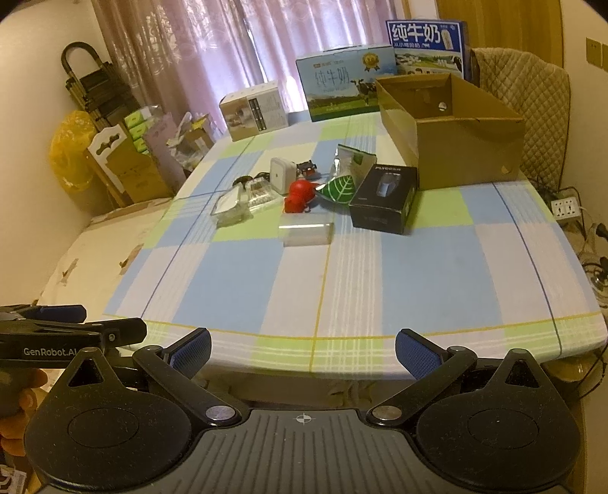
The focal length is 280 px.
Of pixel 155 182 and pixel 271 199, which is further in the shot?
pixel 155 182

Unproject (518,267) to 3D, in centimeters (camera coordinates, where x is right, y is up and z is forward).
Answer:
(28.7, -0.6, 29.9)

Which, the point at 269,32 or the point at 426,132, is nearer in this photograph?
the point at 426,132

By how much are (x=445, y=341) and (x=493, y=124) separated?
1.147 ft

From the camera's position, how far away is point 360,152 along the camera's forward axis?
536mm

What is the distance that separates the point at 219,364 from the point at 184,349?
9.90 inches

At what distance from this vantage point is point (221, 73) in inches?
57.54

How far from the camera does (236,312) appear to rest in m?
0.370

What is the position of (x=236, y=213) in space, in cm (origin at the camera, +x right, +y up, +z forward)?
(-12.1, 9.1, 50.0)

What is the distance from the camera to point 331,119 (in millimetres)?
754

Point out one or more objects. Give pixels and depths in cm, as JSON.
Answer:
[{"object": "open cardboard box", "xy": [452, 134], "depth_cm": 36.8}]

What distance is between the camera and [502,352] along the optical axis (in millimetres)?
240

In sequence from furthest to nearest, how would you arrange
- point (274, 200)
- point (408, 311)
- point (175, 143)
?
point (175, 143), point (274, 200), point (408, 311)

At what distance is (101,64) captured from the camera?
50.76 inches

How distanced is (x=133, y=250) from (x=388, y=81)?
114.3 cm

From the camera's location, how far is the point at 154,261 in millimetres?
503

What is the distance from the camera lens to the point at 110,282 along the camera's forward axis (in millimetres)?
973

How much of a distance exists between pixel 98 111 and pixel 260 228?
5.901ft
